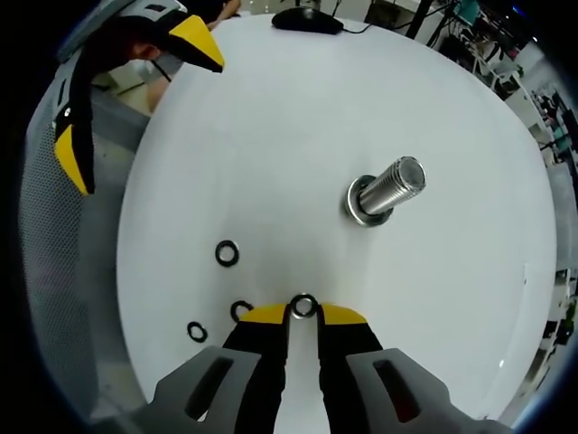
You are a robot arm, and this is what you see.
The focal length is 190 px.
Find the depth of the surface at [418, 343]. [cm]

12.1

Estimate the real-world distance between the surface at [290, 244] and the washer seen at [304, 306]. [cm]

4.6

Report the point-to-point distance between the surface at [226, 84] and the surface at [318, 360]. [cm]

27.3

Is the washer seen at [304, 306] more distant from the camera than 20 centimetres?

No.

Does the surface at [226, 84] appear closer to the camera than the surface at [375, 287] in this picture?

No.

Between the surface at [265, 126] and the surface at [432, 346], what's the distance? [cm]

25.9

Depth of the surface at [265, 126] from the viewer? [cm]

14.9

